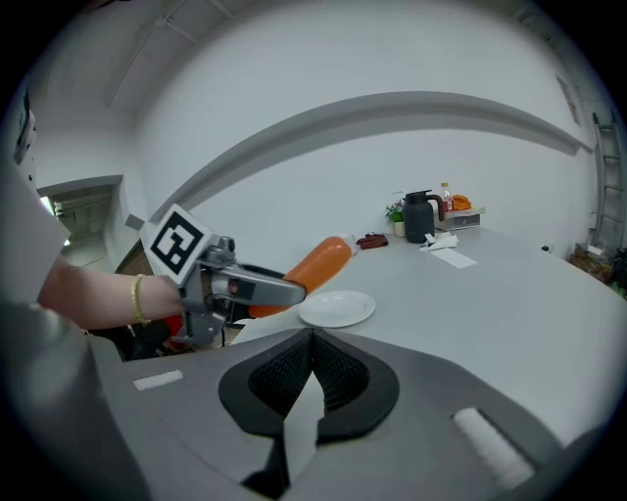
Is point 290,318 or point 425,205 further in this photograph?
point 425,205

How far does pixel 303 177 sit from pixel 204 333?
0.857 meters

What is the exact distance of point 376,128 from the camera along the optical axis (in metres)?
0.640

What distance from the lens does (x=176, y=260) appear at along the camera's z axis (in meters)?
0.120

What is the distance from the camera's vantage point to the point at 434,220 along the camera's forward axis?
531 mm

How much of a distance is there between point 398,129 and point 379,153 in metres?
0.185

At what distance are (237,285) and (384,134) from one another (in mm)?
960

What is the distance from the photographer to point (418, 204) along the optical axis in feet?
1.731

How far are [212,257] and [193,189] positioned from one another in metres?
1.353

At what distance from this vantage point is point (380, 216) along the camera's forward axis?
79.0cm

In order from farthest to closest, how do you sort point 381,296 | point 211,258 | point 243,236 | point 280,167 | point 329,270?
point 243,236, point 280,167, point 381,296, point 329,270, point 211,258

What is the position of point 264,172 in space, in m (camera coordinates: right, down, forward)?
(-0.319, -0.500, 0.848)

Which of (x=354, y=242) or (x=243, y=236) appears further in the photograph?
(x=243, y=236)

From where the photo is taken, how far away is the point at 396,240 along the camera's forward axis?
68.4 cm

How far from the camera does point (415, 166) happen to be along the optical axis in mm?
657

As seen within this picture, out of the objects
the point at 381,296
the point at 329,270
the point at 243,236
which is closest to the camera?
the point at 329,270

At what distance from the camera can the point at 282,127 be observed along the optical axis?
66.1 cm

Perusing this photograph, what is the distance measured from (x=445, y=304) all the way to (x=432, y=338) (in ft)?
0.311

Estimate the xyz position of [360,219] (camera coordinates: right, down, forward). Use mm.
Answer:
(263, -183, 821)

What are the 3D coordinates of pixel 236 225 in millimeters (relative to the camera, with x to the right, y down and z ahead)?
(-574, -191, 1012)

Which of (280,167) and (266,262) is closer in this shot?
(280,167)

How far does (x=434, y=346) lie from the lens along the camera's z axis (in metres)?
0.168

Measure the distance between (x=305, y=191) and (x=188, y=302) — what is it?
821 mm
